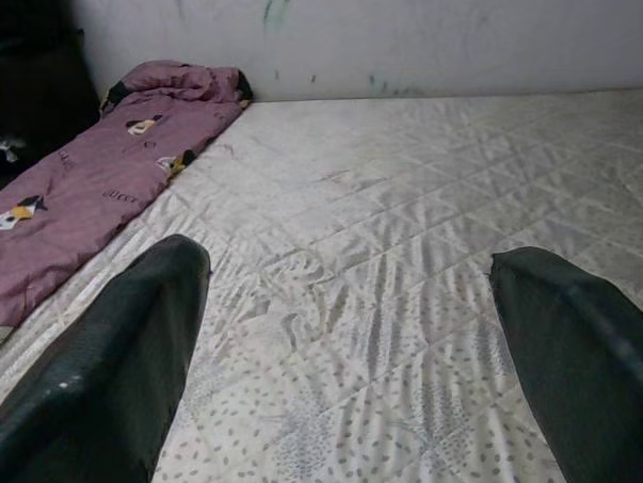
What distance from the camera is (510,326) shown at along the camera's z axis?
0.097m

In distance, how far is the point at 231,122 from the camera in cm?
126.4

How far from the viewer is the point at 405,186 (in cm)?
88.7

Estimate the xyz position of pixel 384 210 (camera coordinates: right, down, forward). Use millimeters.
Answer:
(117, -57, 820)

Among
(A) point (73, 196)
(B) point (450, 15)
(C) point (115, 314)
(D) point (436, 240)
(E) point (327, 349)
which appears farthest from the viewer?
(B) point (450, 15)

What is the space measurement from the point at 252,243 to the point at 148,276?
0.705m

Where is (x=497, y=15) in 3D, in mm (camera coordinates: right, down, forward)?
(471, -606, 1168)

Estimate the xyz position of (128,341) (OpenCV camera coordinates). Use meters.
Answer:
(-0.028, 0.015, 0.062)

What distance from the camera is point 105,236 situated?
82.1cm

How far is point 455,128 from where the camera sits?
1095 millimetres

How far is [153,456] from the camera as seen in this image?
7.4 centimetres

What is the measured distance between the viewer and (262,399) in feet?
1.680

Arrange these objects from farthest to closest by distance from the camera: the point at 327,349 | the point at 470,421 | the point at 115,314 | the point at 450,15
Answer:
the point at 450,15 → the point at 327,349 → the point at 470,421 → the point at 115,314

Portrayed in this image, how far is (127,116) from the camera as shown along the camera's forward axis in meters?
1.307

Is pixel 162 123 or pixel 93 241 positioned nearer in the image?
pixel 93 241

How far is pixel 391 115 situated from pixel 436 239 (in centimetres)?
58.1

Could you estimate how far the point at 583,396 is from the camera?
71mm

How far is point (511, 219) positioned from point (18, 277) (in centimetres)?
84.1

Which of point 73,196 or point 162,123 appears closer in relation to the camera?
point 73,196

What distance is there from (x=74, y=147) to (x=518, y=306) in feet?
4.270

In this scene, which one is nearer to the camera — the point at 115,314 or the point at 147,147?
the point at 115,314

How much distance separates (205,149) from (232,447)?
0.834m

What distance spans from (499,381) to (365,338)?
167 millimetres
